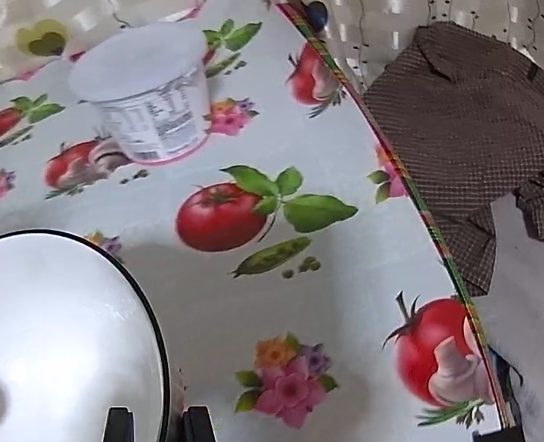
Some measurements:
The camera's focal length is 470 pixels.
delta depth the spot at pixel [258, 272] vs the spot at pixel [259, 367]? 0.043 m
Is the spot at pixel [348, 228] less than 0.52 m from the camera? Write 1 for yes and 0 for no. 1
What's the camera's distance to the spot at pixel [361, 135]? 0.350 m
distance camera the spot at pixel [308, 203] 0.341 m
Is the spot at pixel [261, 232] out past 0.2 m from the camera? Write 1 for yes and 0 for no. 1
